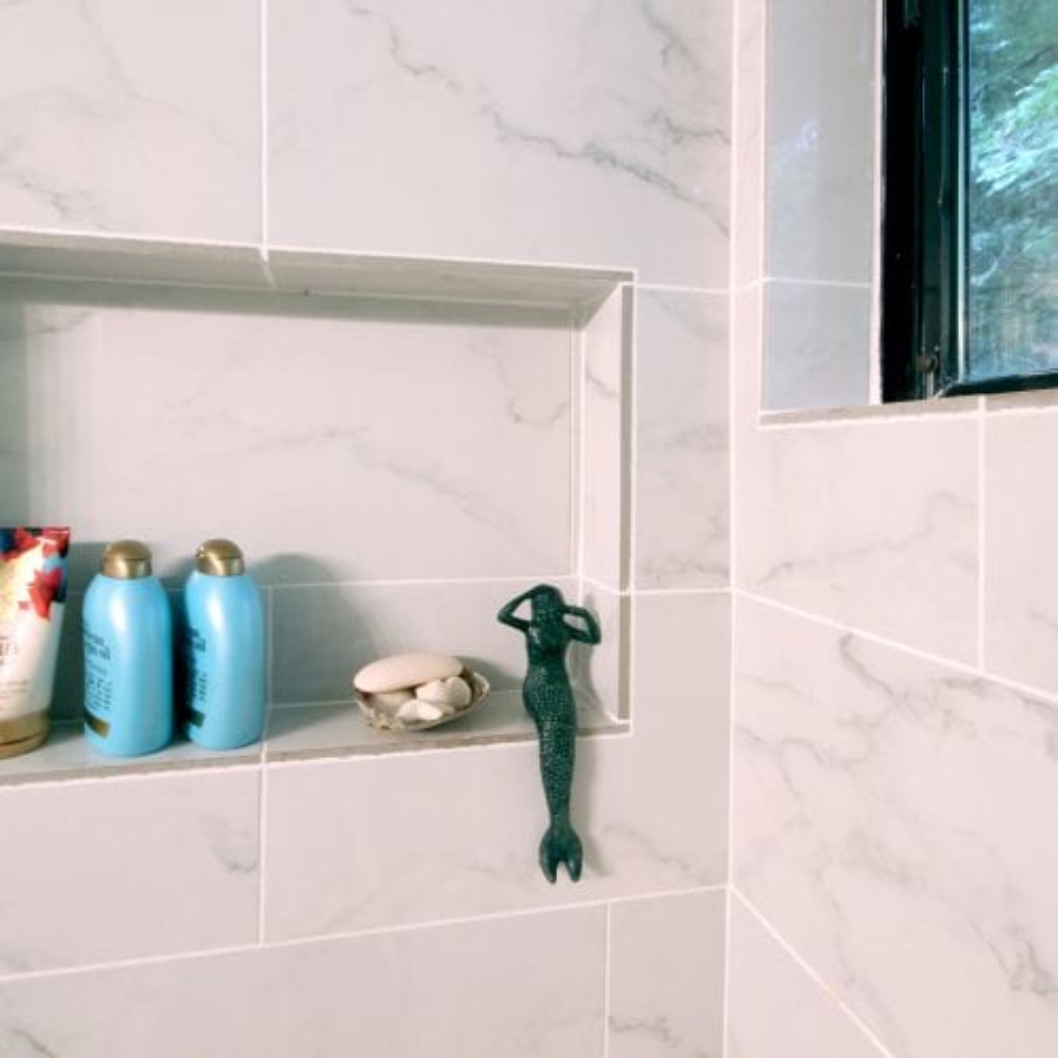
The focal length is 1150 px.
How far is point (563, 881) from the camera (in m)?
1.049
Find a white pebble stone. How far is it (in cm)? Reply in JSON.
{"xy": [405, 671], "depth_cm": 103.2}
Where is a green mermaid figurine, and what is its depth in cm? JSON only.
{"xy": [553, 709], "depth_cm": 101.2}
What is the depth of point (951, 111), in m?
0.990
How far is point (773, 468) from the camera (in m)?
1.011
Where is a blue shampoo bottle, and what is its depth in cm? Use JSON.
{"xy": [223, 650], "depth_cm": 98.3}
